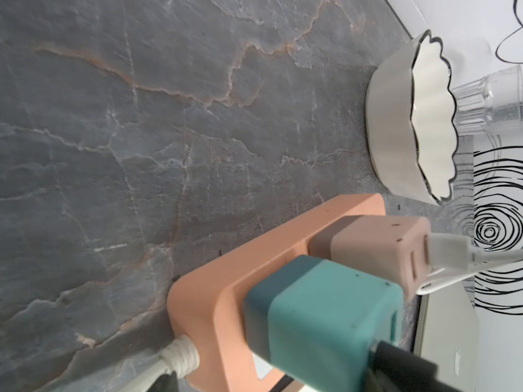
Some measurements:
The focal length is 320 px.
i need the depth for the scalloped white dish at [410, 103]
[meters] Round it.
0.23
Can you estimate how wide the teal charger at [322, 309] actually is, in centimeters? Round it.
4
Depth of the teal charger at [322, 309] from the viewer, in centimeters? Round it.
10
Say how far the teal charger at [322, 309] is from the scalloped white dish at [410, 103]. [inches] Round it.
7
